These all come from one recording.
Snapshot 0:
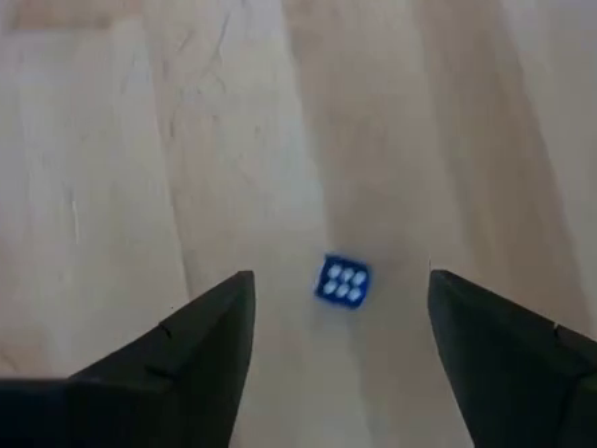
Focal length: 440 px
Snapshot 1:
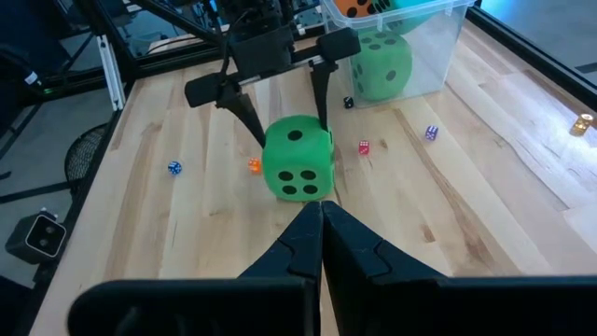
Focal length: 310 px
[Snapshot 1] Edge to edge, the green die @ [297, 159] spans three inches.
